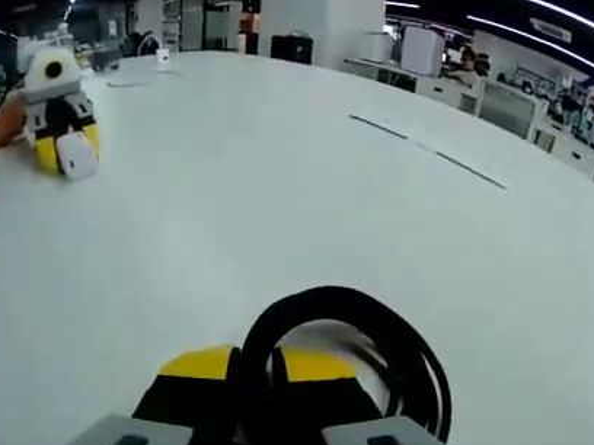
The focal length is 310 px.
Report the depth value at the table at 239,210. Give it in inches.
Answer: Depth: 9.3 inches.
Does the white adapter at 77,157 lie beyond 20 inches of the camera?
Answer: no
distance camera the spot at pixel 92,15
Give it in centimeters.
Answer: I'd say 385.4 centimeters.
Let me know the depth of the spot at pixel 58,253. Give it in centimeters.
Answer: About 16.1 centimeters from the camera.
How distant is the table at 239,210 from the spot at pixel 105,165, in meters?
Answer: Looks like 0.167 meters.
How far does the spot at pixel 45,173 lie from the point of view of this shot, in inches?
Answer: Roughly 9.7 inches from the viewpoint.
